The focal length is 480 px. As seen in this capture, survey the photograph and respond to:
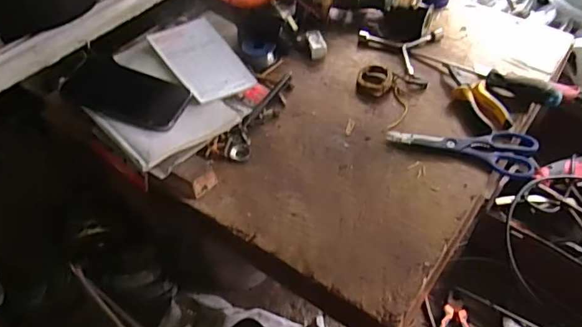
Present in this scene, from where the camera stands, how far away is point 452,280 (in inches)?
34.58

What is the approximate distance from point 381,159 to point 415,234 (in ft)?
0.422

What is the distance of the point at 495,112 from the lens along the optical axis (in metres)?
0.695

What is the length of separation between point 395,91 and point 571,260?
1.337ft

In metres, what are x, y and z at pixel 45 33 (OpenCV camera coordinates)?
(-0.348, -0.184, 0.742)

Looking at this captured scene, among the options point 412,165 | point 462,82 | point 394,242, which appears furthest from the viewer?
point 462,82

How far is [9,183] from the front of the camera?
0.824 meters

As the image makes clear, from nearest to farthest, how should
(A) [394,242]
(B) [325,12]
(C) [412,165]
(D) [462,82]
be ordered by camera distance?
(A) [394,242] < (C) [412,165] < (D) [462,82] < (B) [325,12]

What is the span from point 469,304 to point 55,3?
0.817 metres

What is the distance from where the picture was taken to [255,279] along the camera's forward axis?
35.38 inches

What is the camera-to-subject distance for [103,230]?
2.838 feet

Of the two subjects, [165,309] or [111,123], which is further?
[165,309]

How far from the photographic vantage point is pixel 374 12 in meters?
0.928

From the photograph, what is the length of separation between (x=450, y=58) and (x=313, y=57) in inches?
9.14

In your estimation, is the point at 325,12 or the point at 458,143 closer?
the point at 458,143

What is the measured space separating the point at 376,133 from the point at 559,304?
0.442 metres

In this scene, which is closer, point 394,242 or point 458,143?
point 394,242

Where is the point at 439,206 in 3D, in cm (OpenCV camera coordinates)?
(19.4, 5.6, 60.9)

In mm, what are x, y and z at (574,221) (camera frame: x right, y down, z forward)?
(527, 106, 839)

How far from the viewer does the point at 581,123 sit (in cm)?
92.2

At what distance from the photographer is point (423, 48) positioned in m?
0.828

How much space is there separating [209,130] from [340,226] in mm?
223

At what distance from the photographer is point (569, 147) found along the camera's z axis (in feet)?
3.091
